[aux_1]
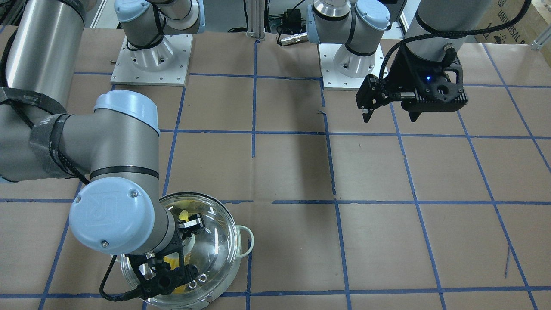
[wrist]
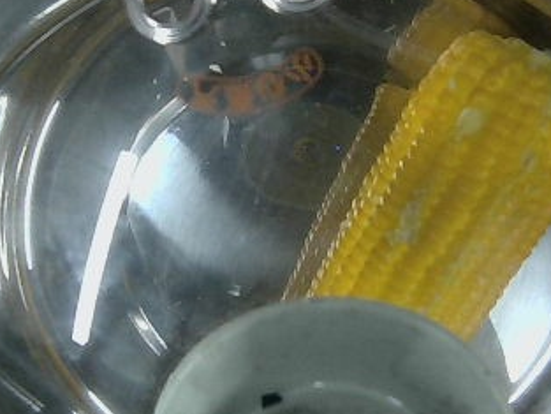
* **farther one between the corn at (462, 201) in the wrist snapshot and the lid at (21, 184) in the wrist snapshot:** the lid
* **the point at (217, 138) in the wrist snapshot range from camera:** 28.1 cm
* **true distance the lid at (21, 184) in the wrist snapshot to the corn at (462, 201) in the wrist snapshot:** 13.4 cm
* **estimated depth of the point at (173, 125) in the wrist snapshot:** 27.9 cm
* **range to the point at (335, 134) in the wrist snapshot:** 28.2 cm
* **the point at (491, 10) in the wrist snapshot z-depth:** 22.8 cm
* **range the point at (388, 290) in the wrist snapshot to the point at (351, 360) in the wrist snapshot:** 7.8 cm
